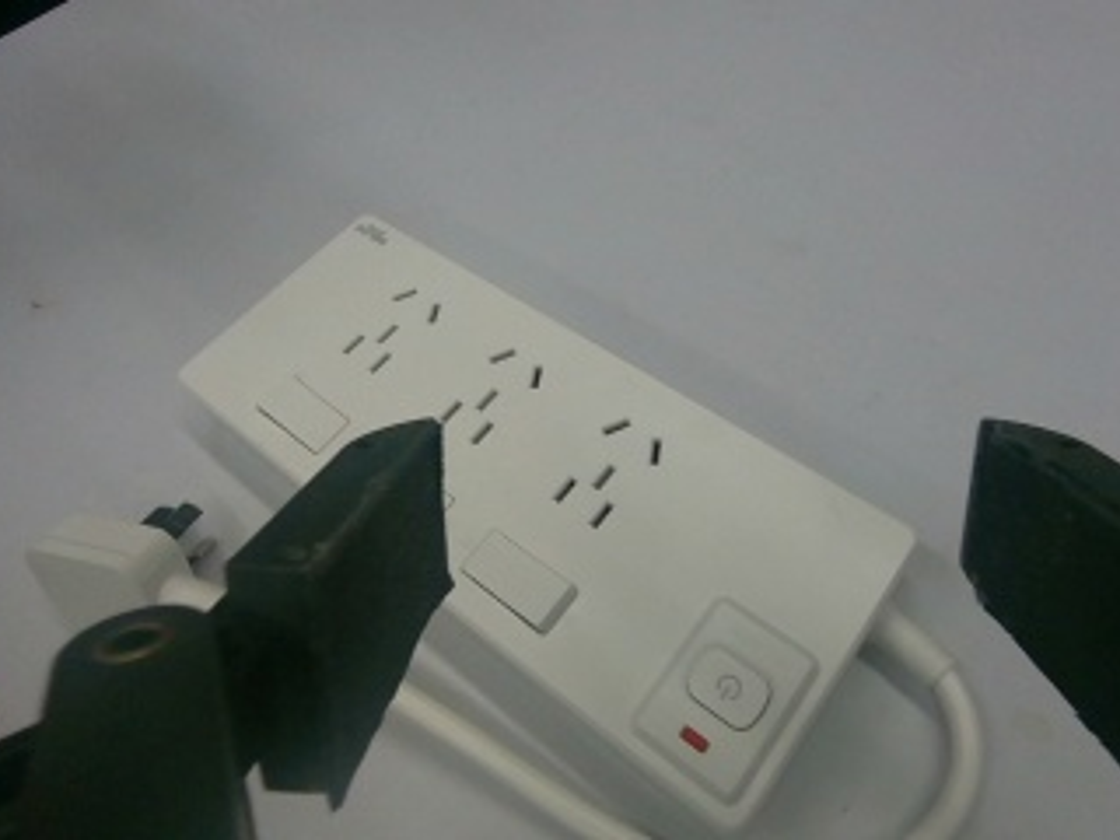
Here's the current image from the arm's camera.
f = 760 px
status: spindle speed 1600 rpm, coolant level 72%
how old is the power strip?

i can't tell its age from a photo.

Quick check: width of the power button at pixel (726,684)? Tell me briefly.

About 18 mm across.

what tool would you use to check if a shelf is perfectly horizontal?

a spirit level

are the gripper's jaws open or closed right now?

they're open

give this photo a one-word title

sockets

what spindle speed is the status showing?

1600 rpm

